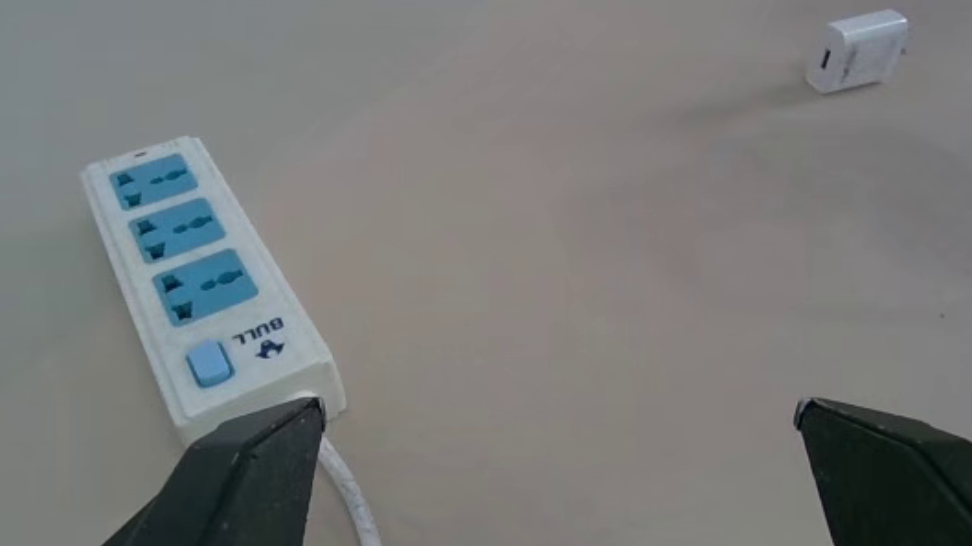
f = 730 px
### Scanning sideways across the image, starting from which edge, left or right, would the power strip turn up sooner?
Options: left | right
left

### Suppose the picture is shown in a mirror. Does the power strip then appear on the right?
Options: yes | no
yes

